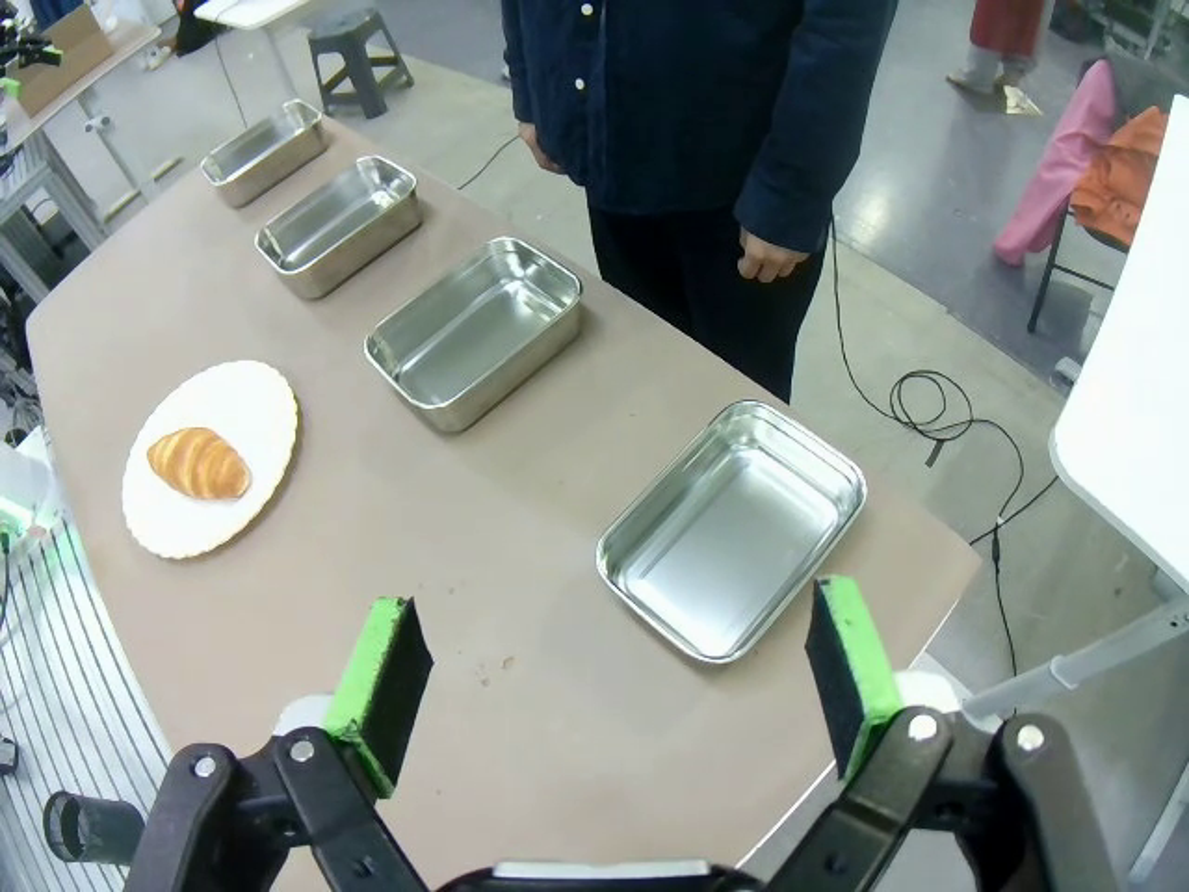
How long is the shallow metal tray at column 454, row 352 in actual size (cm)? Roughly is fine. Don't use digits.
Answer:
nineteen centimetres
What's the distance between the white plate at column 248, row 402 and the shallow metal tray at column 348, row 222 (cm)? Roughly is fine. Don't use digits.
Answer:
twenty-seven centimetres
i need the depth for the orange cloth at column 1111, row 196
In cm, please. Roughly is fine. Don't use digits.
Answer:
one hundred twenty-five centimetres
